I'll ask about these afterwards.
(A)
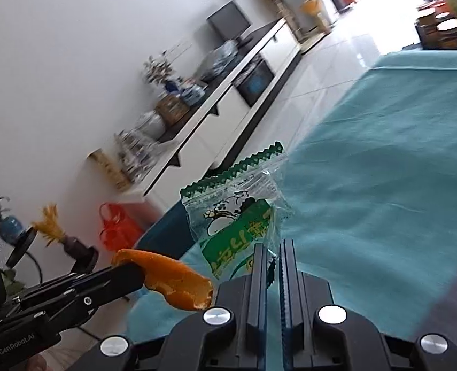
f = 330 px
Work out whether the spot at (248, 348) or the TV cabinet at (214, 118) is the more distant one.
The TV cabinet at (214, 118)
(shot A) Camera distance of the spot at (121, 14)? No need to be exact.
6 feet
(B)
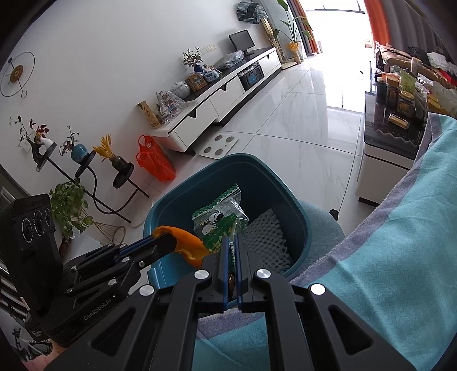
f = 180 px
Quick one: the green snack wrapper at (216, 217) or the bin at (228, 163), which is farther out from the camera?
The bin
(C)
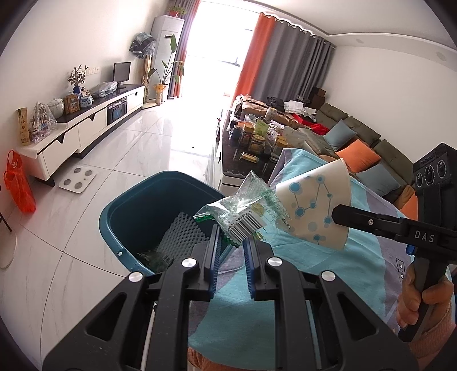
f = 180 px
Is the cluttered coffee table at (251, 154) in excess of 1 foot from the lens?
Yes
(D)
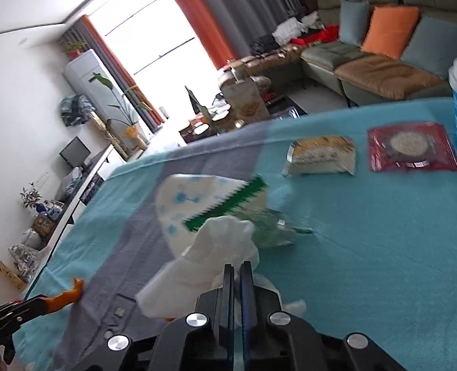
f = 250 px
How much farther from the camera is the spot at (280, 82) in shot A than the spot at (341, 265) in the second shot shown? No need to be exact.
7 feet
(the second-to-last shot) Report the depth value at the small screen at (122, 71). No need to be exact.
5 feet
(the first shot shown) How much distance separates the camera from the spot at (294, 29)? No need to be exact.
9 feet
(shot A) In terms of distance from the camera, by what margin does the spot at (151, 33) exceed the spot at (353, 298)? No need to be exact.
6 feet
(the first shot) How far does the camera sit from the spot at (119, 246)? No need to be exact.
5 feet
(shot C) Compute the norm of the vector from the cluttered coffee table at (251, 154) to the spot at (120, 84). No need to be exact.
7 feet
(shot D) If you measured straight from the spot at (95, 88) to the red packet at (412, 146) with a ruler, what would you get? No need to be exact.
11 feet
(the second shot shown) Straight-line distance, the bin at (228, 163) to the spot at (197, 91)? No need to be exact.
5 feet
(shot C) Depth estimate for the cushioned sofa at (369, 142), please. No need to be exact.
5 feet
